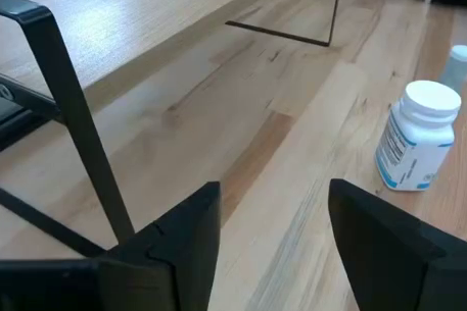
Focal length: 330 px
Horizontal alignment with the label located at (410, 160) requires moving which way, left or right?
right
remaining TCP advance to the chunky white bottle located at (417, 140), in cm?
around 13.3cm
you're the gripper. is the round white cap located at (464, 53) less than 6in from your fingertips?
nope
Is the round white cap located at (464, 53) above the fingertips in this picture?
yep
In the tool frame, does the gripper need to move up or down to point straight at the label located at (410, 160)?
down
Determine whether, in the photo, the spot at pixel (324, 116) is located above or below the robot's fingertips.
above
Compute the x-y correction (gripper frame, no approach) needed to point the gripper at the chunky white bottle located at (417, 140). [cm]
right by 11.8cm and down by 3.0cm
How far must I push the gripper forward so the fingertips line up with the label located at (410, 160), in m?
around 0.140m
